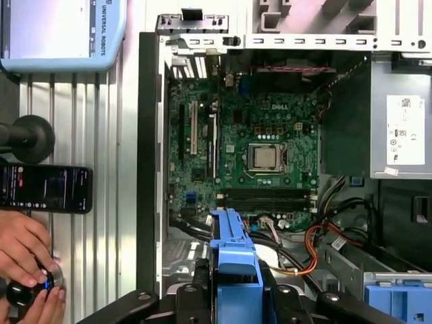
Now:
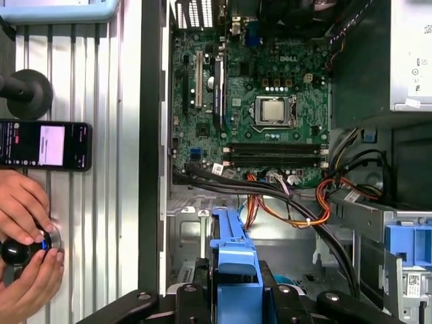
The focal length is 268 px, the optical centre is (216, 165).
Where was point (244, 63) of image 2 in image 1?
[238, 110]
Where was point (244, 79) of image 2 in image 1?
[237, 127]
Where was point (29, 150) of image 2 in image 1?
[32, 193]
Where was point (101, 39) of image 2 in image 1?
[101, 85]
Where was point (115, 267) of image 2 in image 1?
hidden
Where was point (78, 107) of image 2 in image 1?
[79, 151]
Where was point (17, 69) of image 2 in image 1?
[20, 115]
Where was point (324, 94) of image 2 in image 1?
[314, 140]
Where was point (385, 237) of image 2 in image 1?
[364, 296]
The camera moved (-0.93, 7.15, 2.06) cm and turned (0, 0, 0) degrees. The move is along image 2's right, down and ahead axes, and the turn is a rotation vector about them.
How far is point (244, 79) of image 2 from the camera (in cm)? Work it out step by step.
Match in image 1: (237, 127)
Lens distortion: small
Without the rotation = (237, 127) rotated by (0, 0, 0) degrees = (237, 127)
Disparity in y = 127 - 79 = 48 px
Pixels from centre = 127 - 165 = -38 px
Depth = (focal length * move down - pixels from centre * move ahead) / disparity = (268 * 7.15 - (-38) * 2.06) / 48 = (1916.2 - (-78.28)) / 48 = 1994.48 / 48 = 41.6 cm
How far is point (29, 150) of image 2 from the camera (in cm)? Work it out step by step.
Match in image 1: (32, 193)
Lens distortion: small
Without the rotation = (32, 193) rotated by (0, 0, 0) degrees = (32, 193)
Disparity in y = 193 - 150 = 43 px
Pixels from centre = 193 - 165 = 28 px
Depth = (focal length * move down - pixels from centre * move ahead) / disparity = (268 * 7.15 - 28 * 2.06) / 43 = (1916.2 - 57.68) / 43 = 1858.52 / 43 = 43.2 cm
